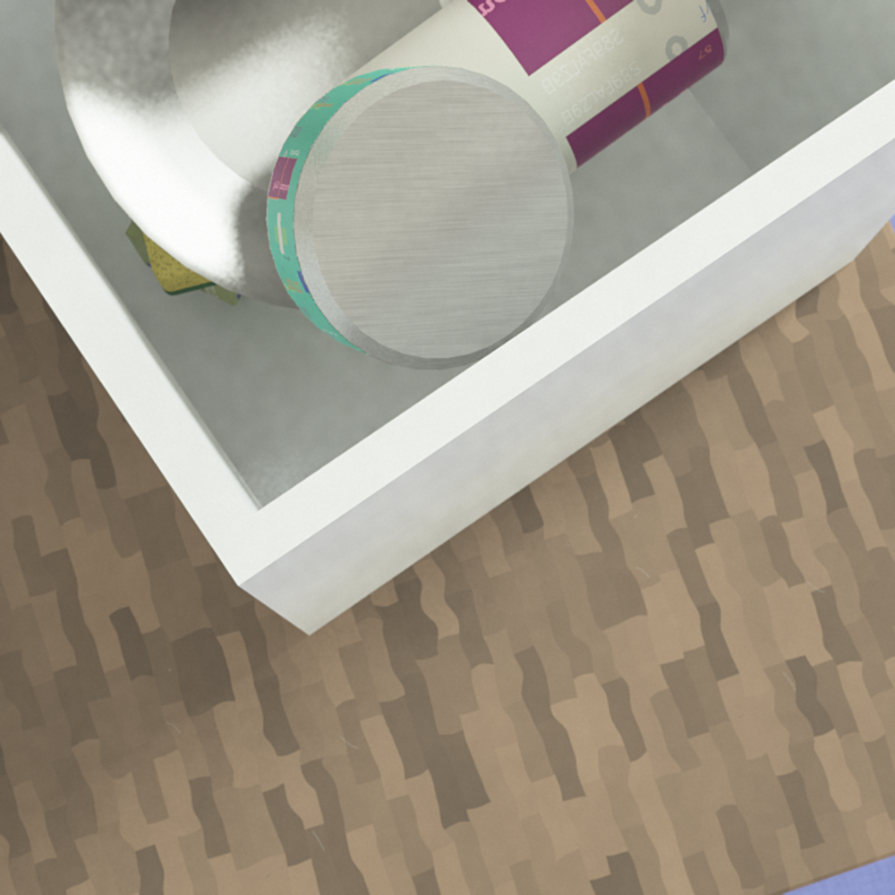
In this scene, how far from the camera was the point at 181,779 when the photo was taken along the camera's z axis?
599 millimetres

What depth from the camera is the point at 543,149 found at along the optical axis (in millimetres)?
454

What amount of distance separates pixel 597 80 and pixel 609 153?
0.507ft

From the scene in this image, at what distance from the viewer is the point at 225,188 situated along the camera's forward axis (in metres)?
0.530

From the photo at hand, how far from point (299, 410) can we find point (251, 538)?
0.754 ft

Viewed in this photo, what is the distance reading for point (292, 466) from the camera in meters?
0.617

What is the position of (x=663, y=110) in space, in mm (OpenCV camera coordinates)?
(87, -135, 642)

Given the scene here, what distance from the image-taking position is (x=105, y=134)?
507 millimetres

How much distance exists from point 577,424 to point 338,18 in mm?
161

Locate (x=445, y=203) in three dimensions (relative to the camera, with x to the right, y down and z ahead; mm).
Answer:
(-1, -68, 446)

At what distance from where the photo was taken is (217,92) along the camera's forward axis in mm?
532

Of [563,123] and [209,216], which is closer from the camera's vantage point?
[563,123]

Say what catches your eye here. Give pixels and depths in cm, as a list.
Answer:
- can [421, 215]: 44.4 cm

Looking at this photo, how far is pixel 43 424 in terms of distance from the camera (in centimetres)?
62.2

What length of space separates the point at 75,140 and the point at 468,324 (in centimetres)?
25.5

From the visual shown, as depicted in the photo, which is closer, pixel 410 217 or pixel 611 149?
pixel 410 217

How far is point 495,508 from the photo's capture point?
61.7cm

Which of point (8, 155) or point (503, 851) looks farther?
point (503, 851)
